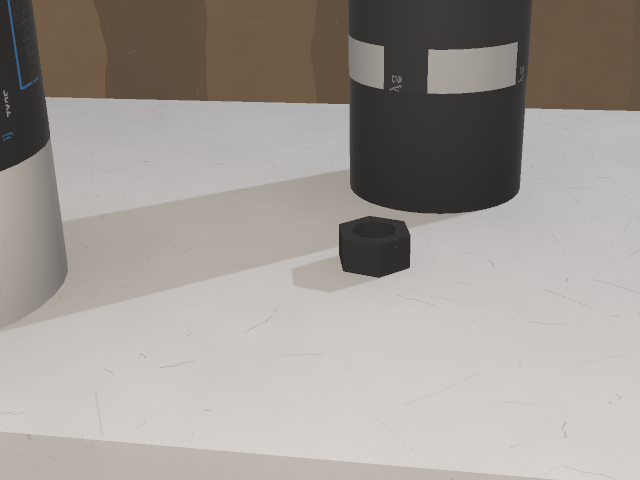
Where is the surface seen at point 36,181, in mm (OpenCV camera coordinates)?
(-73, -15, 242)

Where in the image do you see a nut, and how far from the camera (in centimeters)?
(374, 250), 25.8 centimeters

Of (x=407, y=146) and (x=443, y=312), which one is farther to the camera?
(x=407, y=146)

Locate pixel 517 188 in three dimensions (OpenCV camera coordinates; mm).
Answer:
(68, -18, 321)

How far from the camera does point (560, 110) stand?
16.58 inches

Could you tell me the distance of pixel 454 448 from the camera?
0.612 feet

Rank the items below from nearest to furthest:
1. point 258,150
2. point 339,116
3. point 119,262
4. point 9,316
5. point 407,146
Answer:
point 9,316, point 119,262, point 407,146, point 258,150, point 339,116

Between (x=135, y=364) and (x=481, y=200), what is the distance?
13.7cm

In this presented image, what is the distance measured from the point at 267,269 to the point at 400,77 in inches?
2.98

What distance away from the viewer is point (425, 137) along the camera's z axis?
29.6 centimetres

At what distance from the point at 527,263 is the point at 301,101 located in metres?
0.482

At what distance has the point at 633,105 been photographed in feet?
2.379

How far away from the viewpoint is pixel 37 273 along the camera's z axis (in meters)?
0.246

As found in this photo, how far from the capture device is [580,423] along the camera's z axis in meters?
0.194

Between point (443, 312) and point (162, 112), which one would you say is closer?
point (443, 312)

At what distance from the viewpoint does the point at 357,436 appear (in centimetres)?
19.1

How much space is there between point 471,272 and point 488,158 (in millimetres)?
54

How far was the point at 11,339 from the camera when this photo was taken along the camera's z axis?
9.14 inches
